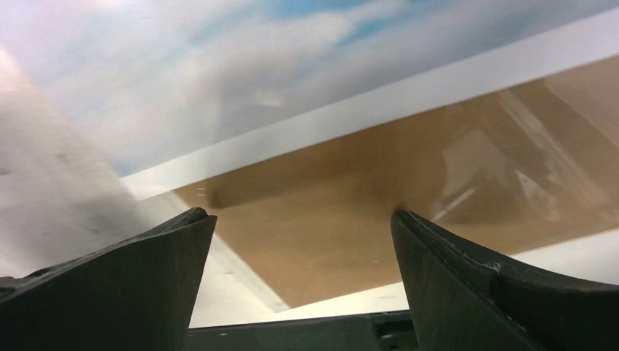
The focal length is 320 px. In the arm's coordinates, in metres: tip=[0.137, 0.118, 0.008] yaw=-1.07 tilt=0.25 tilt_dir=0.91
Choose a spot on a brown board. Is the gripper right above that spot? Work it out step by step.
Brown board: pixel (350, 227)
Where the gripper would land: (301, 211)
Gap right in the image ≈ 0.024 m
Gap up in the image ≈ -0.008 m
Image right, in the arm's axes = (cos(yaw), sin(yaw)) = (cos(-1.07), sin(-1.07)) = (0.480, -0.877)
Image up, in the arm's axes = (-sin(yaw), cos(yaw)) = (0.877, 0.480)
Move = gap right * image right + gap up * image up = 0.024 * (0.480, -0.877) + (-0.008) * (0.877, 0.480) = (0.005, -0.025) m
Target = tip + move = (0.137, 0.118) + (0.005, -0.025) = (0.142, 0.093) m
Length of the move = sqrt(0.005^2 + (-0.025)^2) = 0.025 m
Lined up (within 0.02 m)? 0.025 >= 0.02, so no
